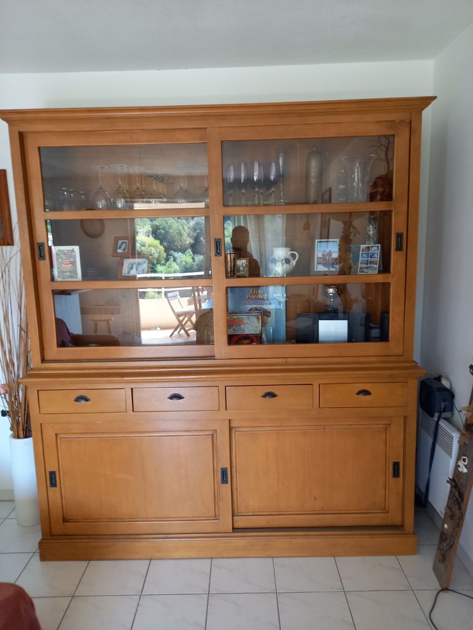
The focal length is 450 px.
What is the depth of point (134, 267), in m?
2.350
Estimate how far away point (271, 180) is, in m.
2.213
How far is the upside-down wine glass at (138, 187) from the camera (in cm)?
226.5
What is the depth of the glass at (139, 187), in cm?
226.5
